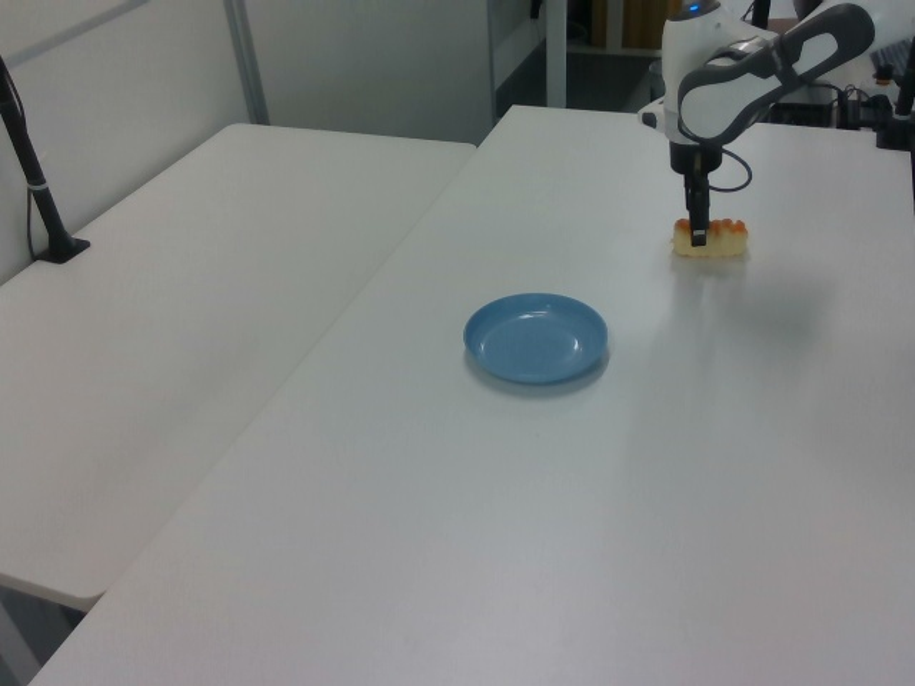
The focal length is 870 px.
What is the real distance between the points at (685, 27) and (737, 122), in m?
0.160
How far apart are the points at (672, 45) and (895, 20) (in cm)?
29.8
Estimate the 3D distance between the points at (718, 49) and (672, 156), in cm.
17.9
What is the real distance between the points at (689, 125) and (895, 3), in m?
0.264
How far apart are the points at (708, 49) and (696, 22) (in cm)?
3.9
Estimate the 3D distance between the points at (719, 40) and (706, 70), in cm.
8.8
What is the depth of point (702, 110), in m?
1.077
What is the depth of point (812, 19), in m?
0.963
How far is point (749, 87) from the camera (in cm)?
103.3
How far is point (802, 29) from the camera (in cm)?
96.8
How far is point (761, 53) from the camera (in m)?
1.008
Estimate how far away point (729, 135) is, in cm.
108.9
